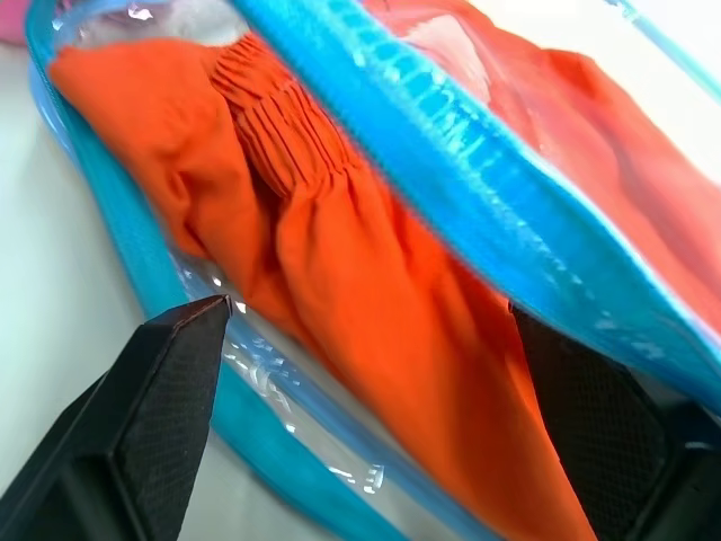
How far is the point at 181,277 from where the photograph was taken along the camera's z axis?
109 millimetres

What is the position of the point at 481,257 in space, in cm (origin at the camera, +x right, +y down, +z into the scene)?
(1.9, -0.2, 6.5)

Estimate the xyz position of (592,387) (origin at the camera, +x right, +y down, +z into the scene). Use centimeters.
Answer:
(3.7, 1.8, 6.9)

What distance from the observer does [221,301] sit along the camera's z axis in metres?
0.09

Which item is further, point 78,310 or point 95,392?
point 78,310

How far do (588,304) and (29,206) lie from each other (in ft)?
0.49

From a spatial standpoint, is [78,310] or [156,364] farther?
[78,310]

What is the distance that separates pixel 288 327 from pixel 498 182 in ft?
0.20

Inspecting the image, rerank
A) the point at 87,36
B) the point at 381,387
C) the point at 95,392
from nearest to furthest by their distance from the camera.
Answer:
the point at 95,392, the point at 381,387, the point at 87,36

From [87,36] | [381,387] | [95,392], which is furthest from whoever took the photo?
[87,36]

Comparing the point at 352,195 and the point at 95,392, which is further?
the point at 352,195

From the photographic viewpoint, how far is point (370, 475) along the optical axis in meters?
0.10

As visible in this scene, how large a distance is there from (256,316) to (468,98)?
71mm

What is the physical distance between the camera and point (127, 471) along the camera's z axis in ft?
0.19

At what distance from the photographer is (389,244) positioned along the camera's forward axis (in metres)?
0.11

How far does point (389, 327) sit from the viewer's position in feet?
0.33

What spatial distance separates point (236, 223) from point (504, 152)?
64 mm

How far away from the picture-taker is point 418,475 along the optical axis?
0.321 feet

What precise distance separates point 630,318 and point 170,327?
6.9cm

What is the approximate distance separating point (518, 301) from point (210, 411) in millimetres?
61

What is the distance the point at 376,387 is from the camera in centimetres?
9.6

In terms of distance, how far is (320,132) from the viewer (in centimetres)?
11.2

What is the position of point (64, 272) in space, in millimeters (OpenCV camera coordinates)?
(-80, 1, 122)
